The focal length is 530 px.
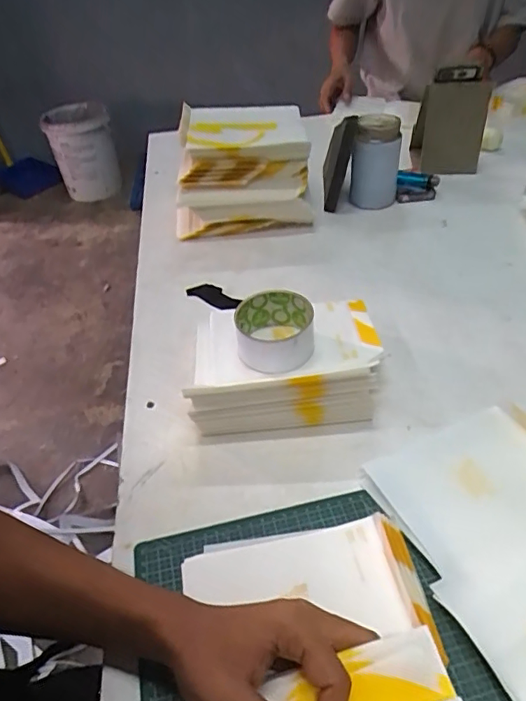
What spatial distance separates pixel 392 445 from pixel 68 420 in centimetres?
132.0

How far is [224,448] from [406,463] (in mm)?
173

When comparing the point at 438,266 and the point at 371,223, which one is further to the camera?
the point at 371,223

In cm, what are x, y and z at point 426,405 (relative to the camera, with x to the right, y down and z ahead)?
(16.8, 5.7, 54.2)

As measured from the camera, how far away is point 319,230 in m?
0.87

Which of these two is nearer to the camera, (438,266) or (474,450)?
(474,450)

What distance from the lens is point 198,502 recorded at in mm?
479

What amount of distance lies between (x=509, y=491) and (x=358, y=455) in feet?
0.43

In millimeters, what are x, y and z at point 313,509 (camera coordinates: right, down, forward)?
(44, 140, 462)

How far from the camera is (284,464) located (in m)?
0.50

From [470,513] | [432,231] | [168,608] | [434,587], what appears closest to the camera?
[168,608]

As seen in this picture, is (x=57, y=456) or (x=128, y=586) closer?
(x=128, y=586)

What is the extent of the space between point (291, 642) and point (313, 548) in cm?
12.3

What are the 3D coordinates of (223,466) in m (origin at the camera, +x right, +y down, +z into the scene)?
(-0.038, 0.111, 0.504)

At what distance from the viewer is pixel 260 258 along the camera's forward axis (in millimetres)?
792

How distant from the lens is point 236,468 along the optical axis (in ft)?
1.63

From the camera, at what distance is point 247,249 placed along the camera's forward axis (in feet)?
2.76

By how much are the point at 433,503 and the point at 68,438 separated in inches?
51.58

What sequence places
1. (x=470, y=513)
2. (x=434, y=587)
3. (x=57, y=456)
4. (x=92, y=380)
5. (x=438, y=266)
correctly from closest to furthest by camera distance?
(x=434, y=587)
(x=470, y=513)
(x=438, y=266)
(x=57, y=456)
(x=92, y=380)

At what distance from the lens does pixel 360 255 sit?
2.523 feet

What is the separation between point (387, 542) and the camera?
0.40 m

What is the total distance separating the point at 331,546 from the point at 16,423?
1.41 meters

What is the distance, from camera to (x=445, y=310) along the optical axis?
0.65m
